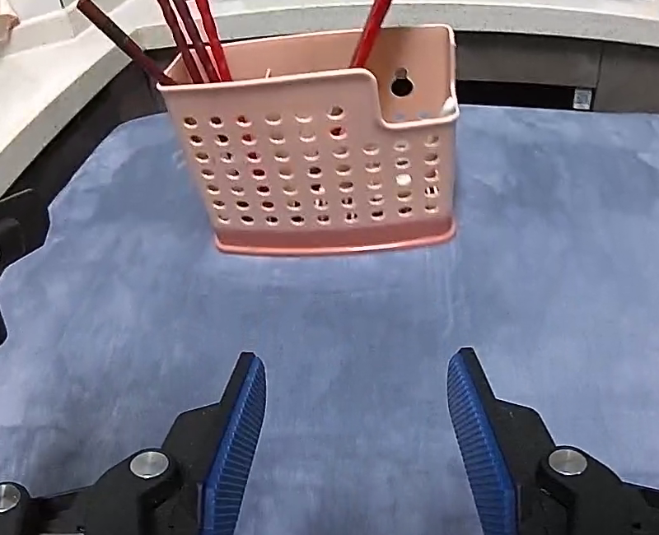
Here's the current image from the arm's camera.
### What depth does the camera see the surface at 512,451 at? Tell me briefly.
That's 8.4 centimetres.

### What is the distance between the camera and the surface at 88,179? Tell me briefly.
Somewhere near 50.0 centimetres.

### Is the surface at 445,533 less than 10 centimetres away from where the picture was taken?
no

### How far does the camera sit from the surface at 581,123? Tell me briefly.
Close to 44.9 centimetres.

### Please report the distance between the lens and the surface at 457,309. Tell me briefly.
I'd say 33.0 centimetres.

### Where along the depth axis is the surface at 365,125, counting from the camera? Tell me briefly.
Close to 29.9 centimetres.

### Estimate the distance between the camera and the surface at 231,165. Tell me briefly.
Maybe 33.3 centimetres.

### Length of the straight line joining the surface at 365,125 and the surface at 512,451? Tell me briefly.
~24.5 centimetres

